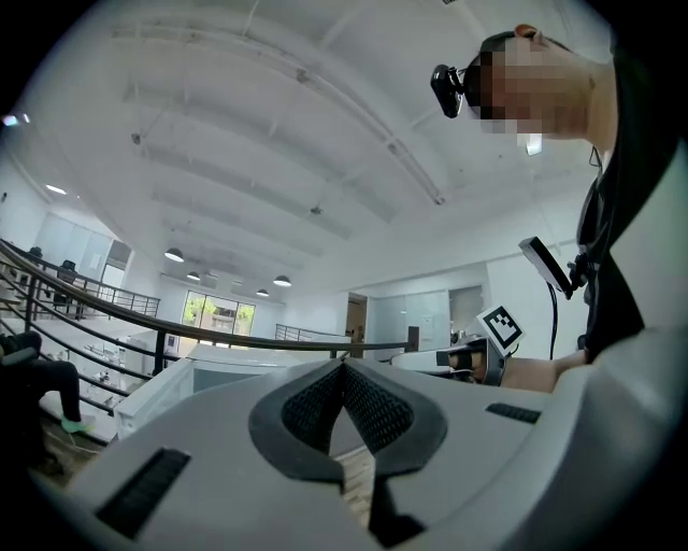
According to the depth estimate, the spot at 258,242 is 5.2 m from the camera.
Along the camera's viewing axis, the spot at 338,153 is 2.4 m out.
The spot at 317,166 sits 2.6 m from the camera.
